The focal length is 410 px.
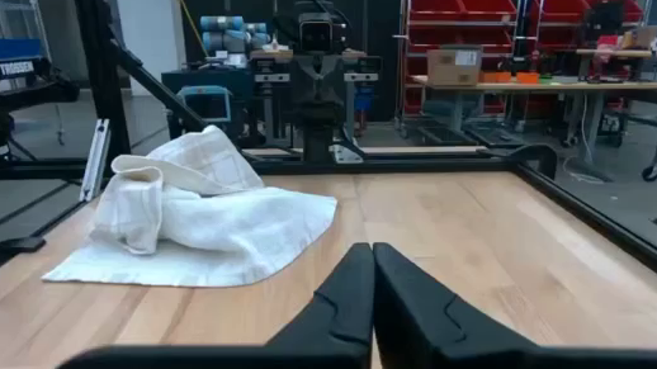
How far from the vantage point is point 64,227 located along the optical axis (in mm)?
552

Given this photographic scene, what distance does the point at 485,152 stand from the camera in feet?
2.631

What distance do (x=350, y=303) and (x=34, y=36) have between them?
4.450 metres

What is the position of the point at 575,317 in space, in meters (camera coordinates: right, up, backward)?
(0.223, -0.120, -0.364)

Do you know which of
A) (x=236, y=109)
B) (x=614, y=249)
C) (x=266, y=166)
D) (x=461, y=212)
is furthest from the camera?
(x=236, y=109)

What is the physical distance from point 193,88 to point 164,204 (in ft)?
6.497

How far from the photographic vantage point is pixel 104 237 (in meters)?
0.494

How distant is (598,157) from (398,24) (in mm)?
1955

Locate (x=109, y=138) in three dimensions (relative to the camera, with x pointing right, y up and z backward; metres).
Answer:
(-0.369, 0.077, -0.698)

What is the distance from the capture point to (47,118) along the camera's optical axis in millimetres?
3491

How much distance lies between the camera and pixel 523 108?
3.498 meters

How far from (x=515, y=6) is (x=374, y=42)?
117.8 cm

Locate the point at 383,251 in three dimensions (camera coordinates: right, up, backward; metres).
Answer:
(0.013, -0.016, -0.099)

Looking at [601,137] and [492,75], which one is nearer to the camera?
[492,75]

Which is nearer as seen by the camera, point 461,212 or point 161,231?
point 161,231

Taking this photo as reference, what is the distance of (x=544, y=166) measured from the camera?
0.754 meters

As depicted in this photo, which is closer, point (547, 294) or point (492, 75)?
point (547, 294)

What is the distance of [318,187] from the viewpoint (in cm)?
68.1

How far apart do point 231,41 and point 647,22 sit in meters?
3.476

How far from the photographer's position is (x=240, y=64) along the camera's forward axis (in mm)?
2376

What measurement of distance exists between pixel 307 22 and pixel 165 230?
0.331 metres

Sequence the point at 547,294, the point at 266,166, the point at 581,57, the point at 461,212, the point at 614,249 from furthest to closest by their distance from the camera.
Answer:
the point at 581,57 → the point at 266,166 → the point at 461,212 → the point at 614,249 → the point at 547,294

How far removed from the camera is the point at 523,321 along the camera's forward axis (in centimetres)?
36.2
